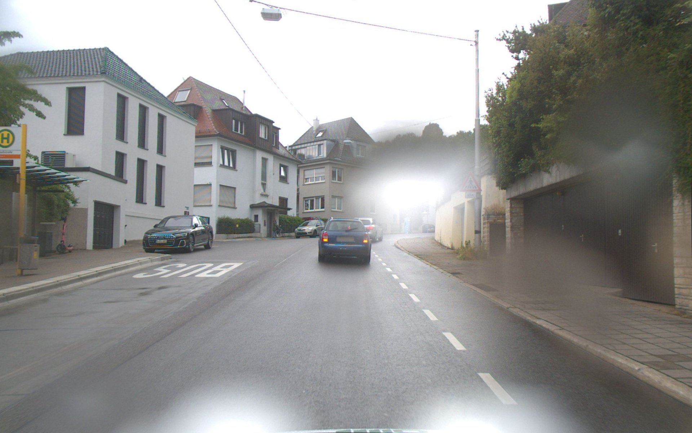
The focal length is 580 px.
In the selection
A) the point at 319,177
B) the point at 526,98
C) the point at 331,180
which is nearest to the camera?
the point at 526,98

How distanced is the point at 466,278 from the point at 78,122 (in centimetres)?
2267

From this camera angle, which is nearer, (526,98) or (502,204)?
(526,98)

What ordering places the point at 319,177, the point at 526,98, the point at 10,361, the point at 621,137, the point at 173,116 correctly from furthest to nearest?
the point at 319,177, the point at 173,116, the point at 526,98, the point at 621,137, the point at 10,361

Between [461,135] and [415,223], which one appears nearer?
[461,135]

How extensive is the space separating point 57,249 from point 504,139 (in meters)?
15.2

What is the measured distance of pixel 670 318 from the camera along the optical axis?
8469 millimetres

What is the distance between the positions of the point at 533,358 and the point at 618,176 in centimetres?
716

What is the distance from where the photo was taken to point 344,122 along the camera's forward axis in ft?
234

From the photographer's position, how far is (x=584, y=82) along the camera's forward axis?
42.1 feet

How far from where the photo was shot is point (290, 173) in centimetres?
5707

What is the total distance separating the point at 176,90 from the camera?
51.1 m

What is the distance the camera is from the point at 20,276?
43.7 ft

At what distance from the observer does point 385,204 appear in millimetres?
70126

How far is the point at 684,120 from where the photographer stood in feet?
28.0

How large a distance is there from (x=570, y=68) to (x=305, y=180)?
5441 cm

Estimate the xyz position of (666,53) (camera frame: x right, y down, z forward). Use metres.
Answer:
(4.85, -2.35, 8.97)

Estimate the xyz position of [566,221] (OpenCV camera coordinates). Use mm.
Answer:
(5647, 219, 15335)

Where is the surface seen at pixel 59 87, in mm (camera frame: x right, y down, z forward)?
(-14619, -5984, 29138)

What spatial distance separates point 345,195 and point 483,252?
44159 mm

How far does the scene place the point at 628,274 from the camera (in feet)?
38.8

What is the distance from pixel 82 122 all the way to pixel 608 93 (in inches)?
1041

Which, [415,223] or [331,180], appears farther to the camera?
[415,223]
